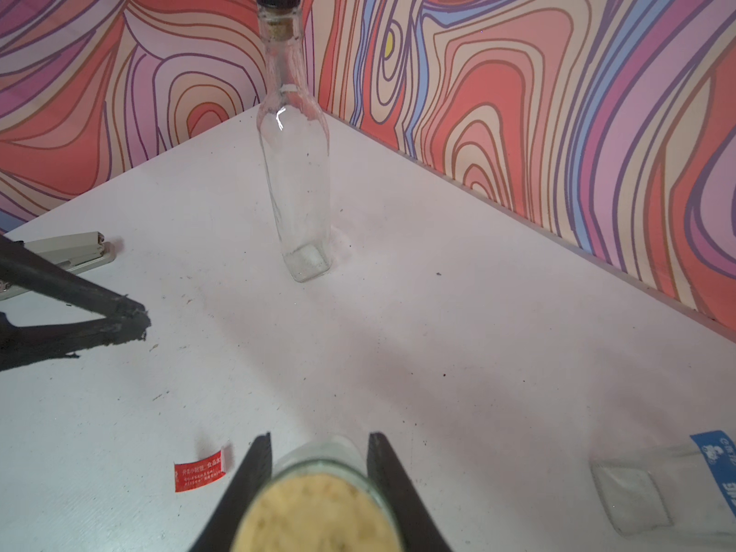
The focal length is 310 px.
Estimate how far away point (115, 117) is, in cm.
53.2
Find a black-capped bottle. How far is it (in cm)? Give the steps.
Pixel: (294, 191)
Opposite edges: (260, 144), (329, 131)
Apparent size = √((329 − 260)² + (144 − 131)²) = 70 px
Real size ≈ 6.3 cm
Distance from the camera = focal length × real size ÷ apparent size = 310 × 6.3 ÷ 70 = 27.9 cm
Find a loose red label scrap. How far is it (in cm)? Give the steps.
Pixel: (199, 470)
Opposite edges: (175, 479), (221, 465)
Apparent size = √((221 − 175)² + (479 − 465)²) = 48 px
Real size ≈ 4.3 cm
Distance from the camera = focal length × real size ÷ apparent size = 310 × 4.3 ÷ 48 = 27.8 cm
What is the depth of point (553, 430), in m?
0.299
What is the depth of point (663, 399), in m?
0.311
